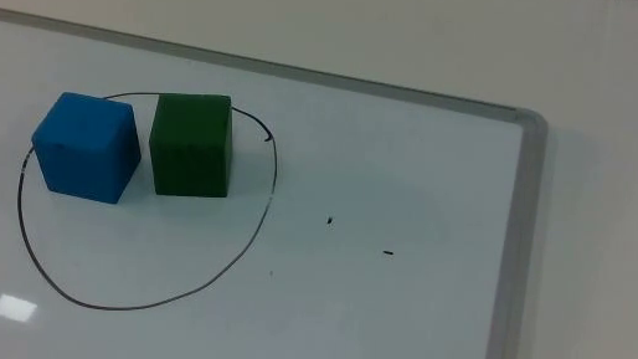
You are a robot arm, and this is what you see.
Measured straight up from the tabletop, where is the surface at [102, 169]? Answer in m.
It's 0.034 m up.

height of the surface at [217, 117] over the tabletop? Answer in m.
Its height is 0.056 m.

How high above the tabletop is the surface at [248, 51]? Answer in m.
Its height is 0.000 m.

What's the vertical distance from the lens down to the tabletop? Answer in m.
The camera is at 0.367 m.

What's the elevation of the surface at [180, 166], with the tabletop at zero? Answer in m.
It's 0.034 m up.

